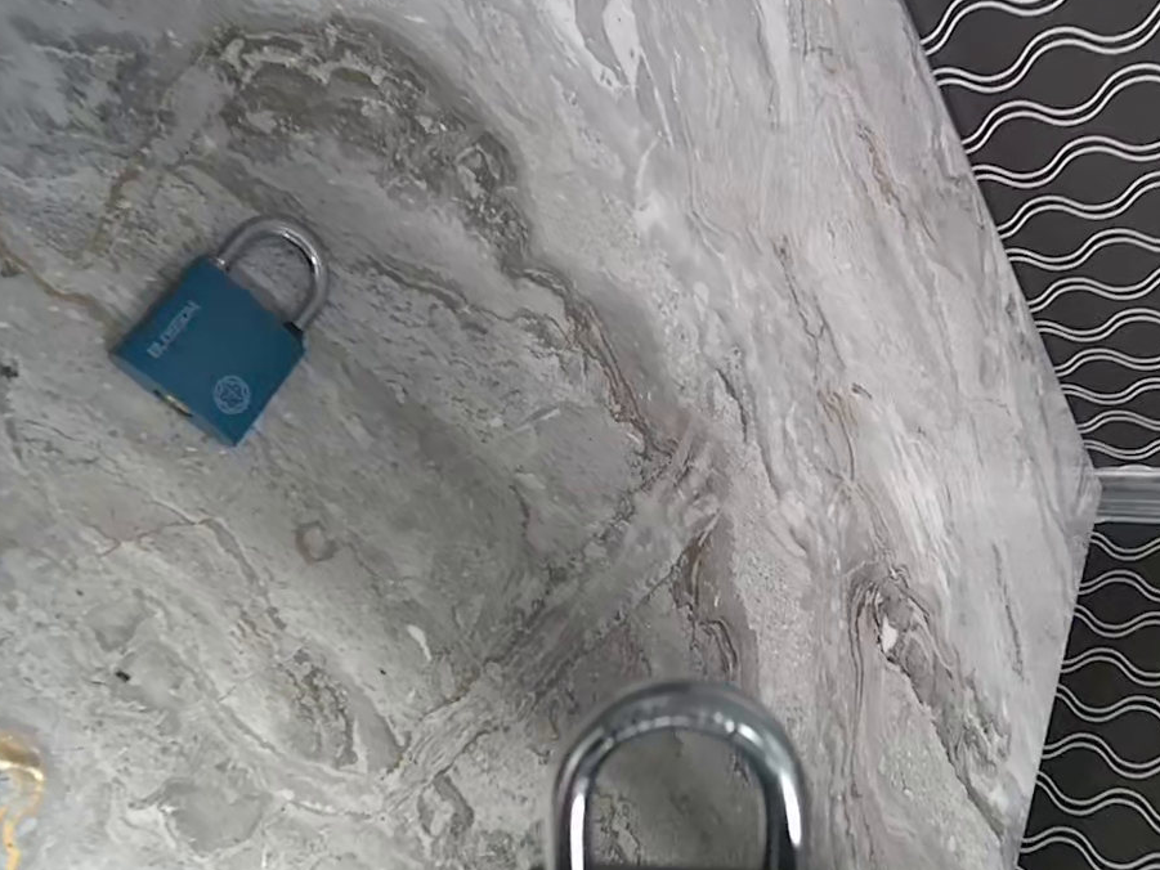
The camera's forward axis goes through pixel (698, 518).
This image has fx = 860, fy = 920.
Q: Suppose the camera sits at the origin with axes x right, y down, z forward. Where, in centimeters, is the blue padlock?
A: [-12.9, -3.3, 23.6]
